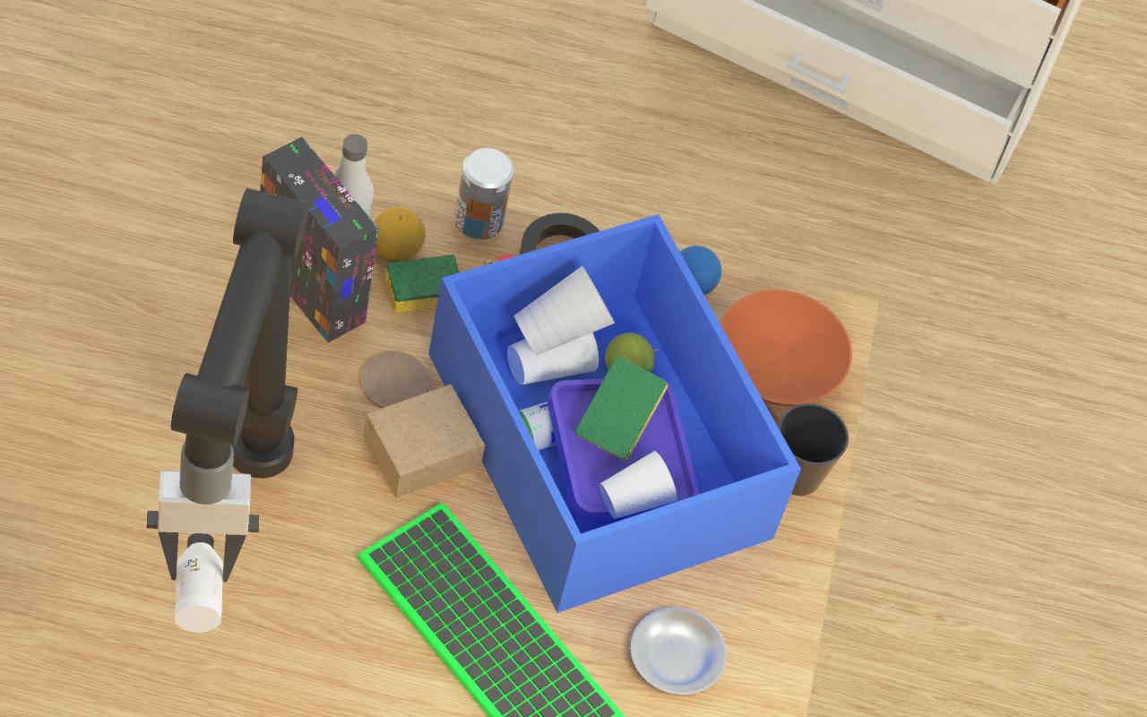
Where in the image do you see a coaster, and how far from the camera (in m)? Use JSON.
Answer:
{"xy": [393, 378], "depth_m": 3.600}

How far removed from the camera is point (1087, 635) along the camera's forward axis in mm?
4313

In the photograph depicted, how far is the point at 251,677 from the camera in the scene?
3.347 m

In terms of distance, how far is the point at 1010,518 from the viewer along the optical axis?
14.471ft

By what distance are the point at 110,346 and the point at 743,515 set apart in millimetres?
824

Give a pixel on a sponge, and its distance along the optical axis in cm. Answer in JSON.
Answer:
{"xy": [621, 408], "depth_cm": 349.1}

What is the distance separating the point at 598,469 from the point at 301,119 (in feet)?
4.424

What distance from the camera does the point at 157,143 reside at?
3.757 metres

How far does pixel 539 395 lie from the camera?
3617mm

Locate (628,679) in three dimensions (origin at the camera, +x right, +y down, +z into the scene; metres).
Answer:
(0.066, 0.386, 3.414)

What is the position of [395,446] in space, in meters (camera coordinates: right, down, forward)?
(-0.218, 0.108, 3.485)

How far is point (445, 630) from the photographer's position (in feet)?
11.147

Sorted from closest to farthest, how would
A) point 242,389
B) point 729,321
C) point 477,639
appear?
point 242,389 < point 477,639 < point 729,321

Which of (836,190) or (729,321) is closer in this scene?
(729,321)

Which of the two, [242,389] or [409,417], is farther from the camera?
[409,417]

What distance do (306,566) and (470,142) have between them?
1382 mm

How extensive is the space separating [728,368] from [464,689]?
513 millimetres

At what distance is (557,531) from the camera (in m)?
3.360

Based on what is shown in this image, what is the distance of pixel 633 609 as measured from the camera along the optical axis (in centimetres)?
346.8
